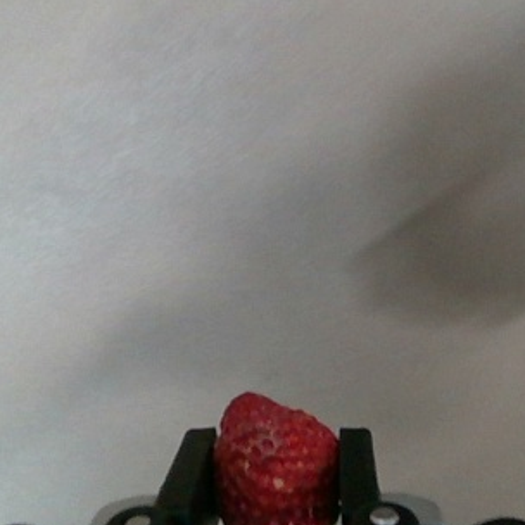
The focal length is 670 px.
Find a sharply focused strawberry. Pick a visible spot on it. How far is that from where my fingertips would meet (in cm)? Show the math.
Where the fingertips would meet: at (278, 463), depth ≈ 16.4 cm
Sharply focused strawberry: at (277, 475), depth ≈ 13.1 cm
Forward = object depth - fingertip depth = 13.1 - 16.4 = -3.3 cm
Right of the fingertips ≈ 0.2 cm
Down from the fingertips ≈ -1.0 cm
Distance = √(forward² + right² + down²) = √((-3.3)² + 0.2² + (-1.0)²) = 3.5 cm
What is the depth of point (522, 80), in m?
0.162
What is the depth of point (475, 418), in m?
0.208
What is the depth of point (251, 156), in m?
0.185
